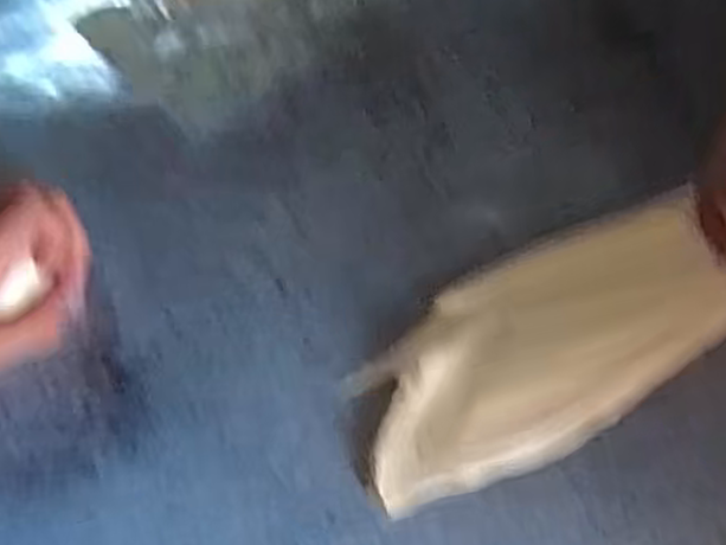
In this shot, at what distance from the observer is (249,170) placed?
0.519 metres

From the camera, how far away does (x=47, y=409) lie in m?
0.471

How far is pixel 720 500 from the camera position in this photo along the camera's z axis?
1.509 ft

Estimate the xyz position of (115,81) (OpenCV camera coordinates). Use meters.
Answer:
(-0.144, -0.112, 0.542)

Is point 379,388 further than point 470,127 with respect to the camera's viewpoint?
No

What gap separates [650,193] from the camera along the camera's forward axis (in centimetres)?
50.3

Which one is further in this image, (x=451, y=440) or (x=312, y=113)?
(x=312, y=113)

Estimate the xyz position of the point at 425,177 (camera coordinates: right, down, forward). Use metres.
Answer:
(0.036, -0.054, 0.519)

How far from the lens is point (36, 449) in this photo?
464 mm

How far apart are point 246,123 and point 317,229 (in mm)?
78

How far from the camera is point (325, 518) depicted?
454mm

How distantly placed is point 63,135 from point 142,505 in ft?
0.694

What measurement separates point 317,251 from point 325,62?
0.394ft

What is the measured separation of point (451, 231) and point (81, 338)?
200 mm

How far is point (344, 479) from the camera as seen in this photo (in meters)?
0.458

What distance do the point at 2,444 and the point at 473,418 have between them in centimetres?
22.9

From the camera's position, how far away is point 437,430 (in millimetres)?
461

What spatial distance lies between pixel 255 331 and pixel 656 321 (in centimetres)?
20.8

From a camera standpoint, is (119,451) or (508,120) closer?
(119,451)

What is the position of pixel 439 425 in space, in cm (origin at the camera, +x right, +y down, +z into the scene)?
(3.8, 7.5, 46.2)

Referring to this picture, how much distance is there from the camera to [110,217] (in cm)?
50.9
